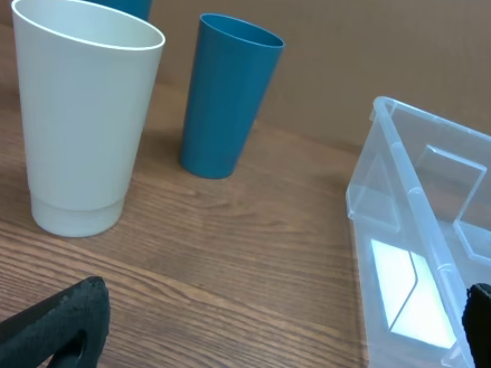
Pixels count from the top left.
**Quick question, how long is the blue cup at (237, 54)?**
18.0 centimeters

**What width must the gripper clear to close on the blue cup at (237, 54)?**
7.3 centimeters

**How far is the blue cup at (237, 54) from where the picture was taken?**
34.0 centimeters

